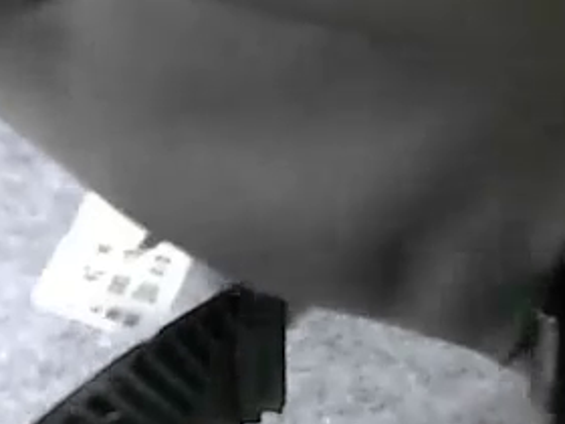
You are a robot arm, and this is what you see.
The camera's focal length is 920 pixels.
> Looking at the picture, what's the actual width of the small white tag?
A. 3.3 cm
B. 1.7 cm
B
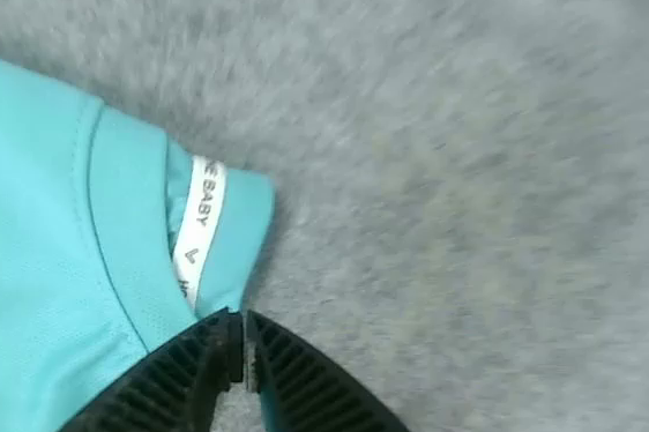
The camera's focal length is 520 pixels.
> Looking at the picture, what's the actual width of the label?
1.1 cm
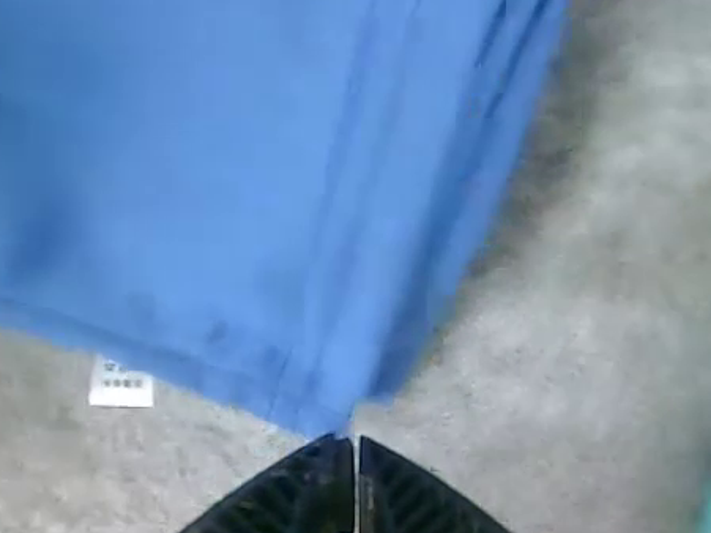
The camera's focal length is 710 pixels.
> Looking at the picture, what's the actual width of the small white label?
1.8 cm
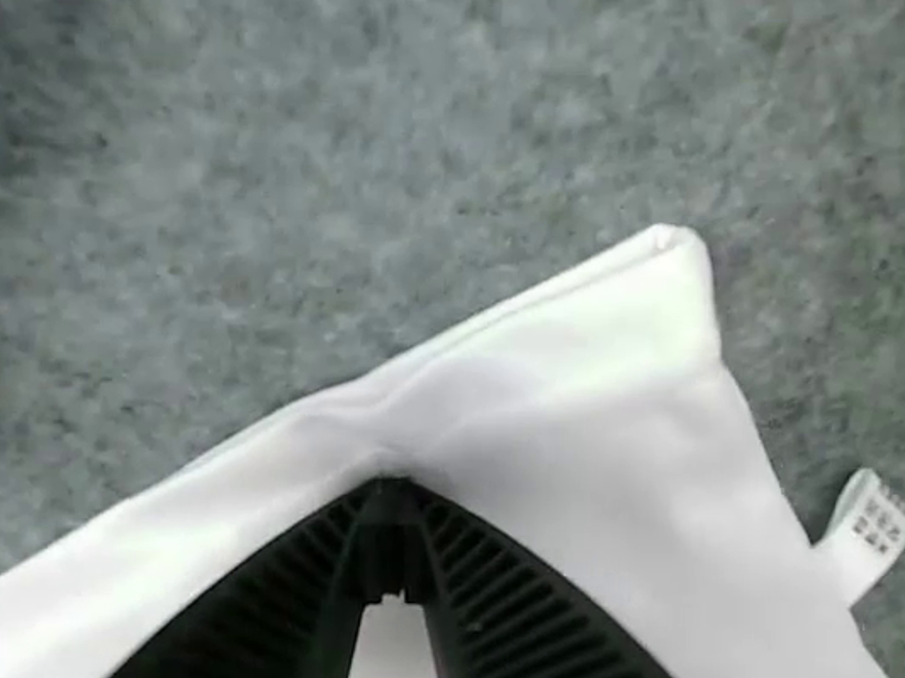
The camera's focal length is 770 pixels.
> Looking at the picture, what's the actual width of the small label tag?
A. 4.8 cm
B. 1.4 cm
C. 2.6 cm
B
